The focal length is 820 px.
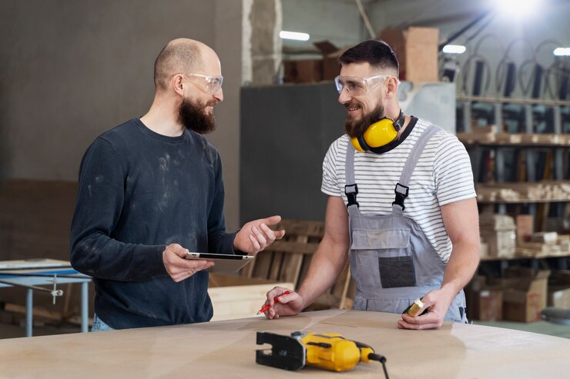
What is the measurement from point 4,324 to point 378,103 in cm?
664

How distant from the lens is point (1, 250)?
10.0 metres

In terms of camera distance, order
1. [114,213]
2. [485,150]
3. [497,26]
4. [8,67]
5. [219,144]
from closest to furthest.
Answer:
[114,213], [219,144], [485,150], [8,67], [497,26]

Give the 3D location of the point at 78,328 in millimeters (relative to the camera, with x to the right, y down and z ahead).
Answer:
(-2025, 1365, 7984)

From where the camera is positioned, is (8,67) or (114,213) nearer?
(114,213)

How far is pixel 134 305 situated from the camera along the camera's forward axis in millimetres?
2688

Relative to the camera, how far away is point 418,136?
2.94 meters

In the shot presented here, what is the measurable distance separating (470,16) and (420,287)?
41.0 ft

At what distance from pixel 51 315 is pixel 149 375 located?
21.1 ft

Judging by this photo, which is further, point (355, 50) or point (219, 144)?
point (219, 144)

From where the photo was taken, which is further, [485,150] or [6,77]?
[6,77]

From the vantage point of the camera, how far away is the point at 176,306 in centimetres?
274

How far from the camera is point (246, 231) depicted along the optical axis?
2766mm

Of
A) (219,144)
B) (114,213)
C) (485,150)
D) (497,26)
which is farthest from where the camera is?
(497,26)

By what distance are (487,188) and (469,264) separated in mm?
5868

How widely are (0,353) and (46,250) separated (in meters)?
7.34

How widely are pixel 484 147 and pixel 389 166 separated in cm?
624

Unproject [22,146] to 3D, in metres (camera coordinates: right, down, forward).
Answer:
(-3.43, -0.56, 10.66)

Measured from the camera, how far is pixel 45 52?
10.2 metres

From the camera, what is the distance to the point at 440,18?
50.7ft

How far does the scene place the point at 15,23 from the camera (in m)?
10.7

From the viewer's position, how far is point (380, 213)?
9.67ft

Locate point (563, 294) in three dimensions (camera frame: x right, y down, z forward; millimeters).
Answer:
(2863, 1077, 8383)
